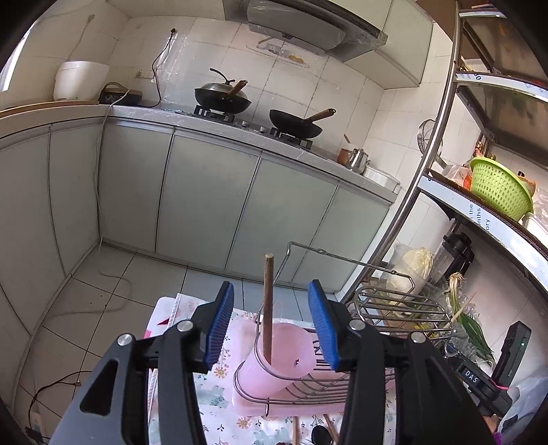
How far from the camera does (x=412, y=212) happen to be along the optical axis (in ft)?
2.965

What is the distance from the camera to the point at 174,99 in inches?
42.48

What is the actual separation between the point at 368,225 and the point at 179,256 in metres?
1.050

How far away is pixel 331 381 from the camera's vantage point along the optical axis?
264 millimetres

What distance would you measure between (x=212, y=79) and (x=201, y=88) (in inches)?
13.52

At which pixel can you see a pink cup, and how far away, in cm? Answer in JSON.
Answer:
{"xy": [274, 363], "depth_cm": 16.3}

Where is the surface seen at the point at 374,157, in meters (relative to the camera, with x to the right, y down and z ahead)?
(0.701, -0.518, 1.266)

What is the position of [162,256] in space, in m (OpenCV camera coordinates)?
(-0.595, 0.125, 1.034)

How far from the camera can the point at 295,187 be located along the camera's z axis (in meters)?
0.946

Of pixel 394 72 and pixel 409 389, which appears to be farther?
pixel 394 72

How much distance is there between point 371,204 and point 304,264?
0.507m

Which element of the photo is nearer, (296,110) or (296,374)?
(296,374)

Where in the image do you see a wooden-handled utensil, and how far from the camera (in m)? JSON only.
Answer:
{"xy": [268, 308], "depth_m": 0.129}

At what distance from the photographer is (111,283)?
0.781 metres

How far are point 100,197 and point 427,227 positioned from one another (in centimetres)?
161.0

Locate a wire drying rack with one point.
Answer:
[308,390]

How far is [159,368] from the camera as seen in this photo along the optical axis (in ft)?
0.163

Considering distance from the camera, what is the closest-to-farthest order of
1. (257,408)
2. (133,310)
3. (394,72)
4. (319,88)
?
(257,408)
(133,310)
(394,72)
(319,88)

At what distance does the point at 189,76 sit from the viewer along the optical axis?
3.334 ft

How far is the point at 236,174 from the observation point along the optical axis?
2.878 feet
